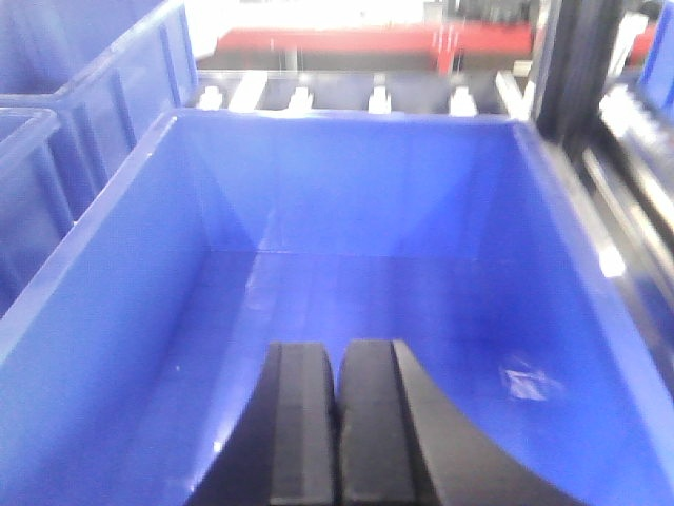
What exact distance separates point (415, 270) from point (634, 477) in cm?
34.2

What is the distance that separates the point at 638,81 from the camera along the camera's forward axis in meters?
0.934

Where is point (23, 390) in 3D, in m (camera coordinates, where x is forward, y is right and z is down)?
(0.294, -0.173, 0.086)

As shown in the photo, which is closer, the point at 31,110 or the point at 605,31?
the point at 31,110

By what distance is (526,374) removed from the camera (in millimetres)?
428

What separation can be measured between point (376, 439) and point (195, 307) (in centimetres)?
48.0

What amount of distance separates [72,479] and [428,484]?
349 mm

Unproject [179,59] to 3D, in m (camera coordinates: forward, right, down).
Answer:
(0.877, -0.256, -0.296)

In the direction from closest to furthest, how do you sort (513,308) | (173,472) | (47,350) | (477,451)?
(477,451)
(47,350)
(173,472)
(513,308)

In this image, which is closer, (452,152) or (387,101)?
(452,152)

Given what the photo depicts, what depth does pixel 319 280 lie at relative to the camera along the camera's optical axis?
57.2 cm

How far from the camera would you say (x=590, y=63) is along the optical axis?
2.500 feet

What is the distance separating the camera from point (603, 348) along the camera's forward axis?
0.965 ft

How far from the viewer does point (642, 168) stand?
0.732 m

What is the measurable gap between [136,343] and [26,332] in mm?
139

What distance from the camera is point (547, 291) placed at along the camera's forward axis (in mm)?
387

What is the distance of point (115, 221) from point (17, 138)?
0.593ft

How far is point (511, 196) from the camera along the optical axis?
486 mm

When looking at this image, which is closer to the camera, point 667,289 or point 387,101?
point 667,289

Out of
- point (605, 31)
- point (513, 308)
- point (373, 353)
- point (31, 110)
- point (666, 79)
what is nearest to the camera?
point (373, 353)

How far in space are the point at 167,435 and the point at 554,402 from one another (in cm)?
29.8

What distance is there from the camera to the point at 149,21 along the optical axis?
75.9 cm

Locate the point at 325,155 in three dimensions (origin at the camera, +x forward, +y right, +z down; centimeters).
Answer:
(54.0, -0.8, -8.4)
